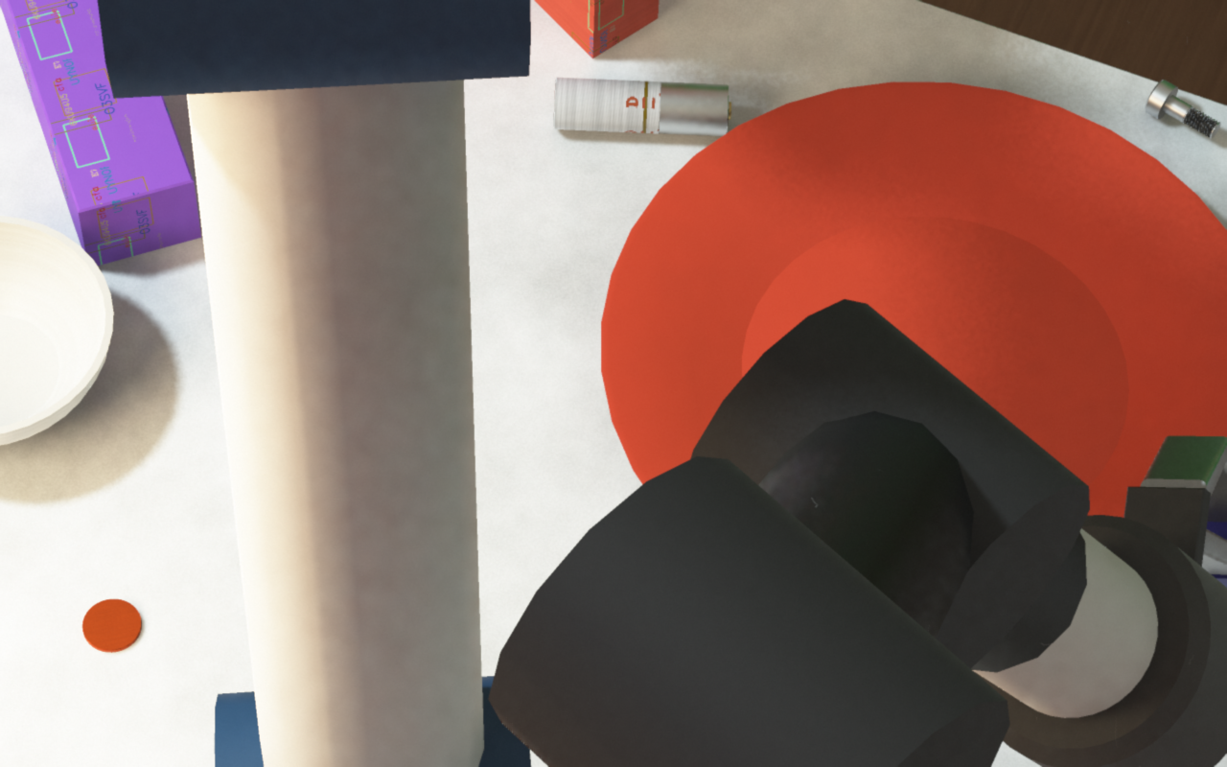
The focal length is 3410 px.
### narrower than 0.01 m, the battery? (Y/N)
N

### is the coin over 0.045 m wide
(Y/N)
N

